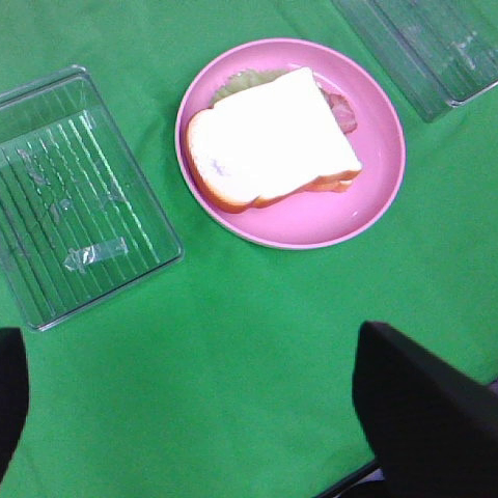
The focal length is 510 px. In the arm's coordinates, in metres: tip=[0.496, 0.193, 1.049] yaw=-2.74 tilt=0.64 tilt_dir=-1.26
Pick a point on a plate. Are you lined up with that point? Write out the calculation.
Plate: at (310, 220)
Where the gripper would land if lowered vertically: (152, 367)
Offset right in the picture ≈ 0.141 m
Offset up in the picture ≈ 0.132 m
Picture right, in the arm's axes = (cos(yaw), sin(yaw)) = (cos(-2.74), sin(-2.74)) = (-0.920, -0.391)
Picture up, in the arm's axes = (-sin(yaw), cos(yaw)) = (0.391, -0.920)
Move = offset right * picture right + offset up * picture up = 0.141 * (-0.920, -0.391) + 0.132 * (0.391, -0.920) = (-0.078, -0.177) m
New position = tip + move = (0.496, 0.193) + (-0.078, -0.177) = (0.418, 0.016) m
Distance to move = sqrt((-0.078)^2 + (-0.177)^2) = 0.193 m
Lined up (within 0.02 m)? 0.193 >= 0.02, so no
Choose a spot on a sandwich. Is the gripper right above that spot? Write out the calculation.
Sandwich: at (269, 142)
Where the gripper would land if lowered vertically: (152, 367)
Offset right in the picture ≈ 0.092 m
Offset up in the picture ≈ 0.185 m
Picture right, in the arm's axes = (cos(yaw), sin(yaw)) = (cos(-2.74), sin(-2.74)) = (-0.920, -0.391)
Picture up, in the arm's axes = (-sin(yaw), cos(yaw)) = (0.391, -0.920)
Move = offset right * picture right + offset up * picture up = 0.092 * (-0.920, -0.391) + 0.185 * (0.391, -0.920) = (-0.012, -0.206) m
New position = tip + move = (0.496, 0.193) + (-0.012, -0.206) = (0.484, -0.013) m
Distance to move = sqrt((-0.012)^2 + (-0.206)^2) = 0.206 m
Lined up (within 0.02 m)? 0.206 >= 0.02, so no
